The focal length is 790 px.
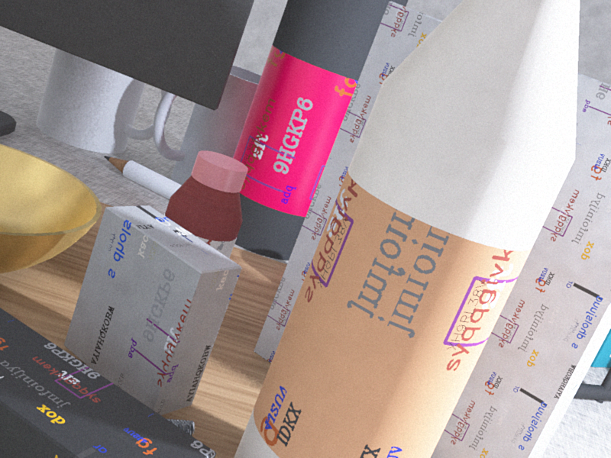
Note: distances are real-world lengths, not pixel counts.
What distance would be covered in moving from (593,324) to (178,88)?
35.1 centimetres

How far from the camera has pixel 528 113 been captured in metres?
0.260

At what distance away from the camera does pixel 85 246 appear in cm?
52.3

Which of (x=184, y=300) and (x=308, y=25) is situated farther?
(x=308, y=25)

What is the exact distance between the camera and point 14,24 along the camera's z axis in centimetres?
59.0

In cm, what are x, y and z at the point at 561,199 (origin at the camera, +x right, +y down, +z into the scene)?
(12.0, -1.4, 36.9)

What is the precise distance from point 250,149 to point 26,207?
0.607ft

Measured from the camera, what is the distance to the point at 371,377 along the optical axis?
28.5 cm

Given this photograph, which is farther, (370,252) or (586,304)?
(586,304)

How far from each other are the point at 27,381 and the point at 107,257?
0.309 ft

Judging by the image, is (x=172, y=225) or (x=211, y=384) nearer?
(x=172, y=225)

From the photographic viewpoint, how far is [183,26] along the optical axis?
573 millimetres

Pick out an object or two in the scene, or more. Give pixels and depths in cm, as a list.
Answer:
- mug (91, 105): 70.7 cm
- marker (145, 176): 67.5 cm
- box (150, 307): 36.4 cm

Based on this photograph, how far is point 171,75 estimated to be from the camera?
22.98 inches

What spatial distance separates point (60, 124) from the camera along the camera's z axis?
71.4cm

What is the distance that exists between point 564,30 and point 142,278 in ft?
0.696

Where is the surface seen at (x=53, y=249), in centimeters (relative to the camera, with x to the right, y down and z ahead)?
(-13.7, 1.1, 42.5)

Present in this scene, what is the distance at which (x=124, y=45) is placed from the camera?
22.94 inches
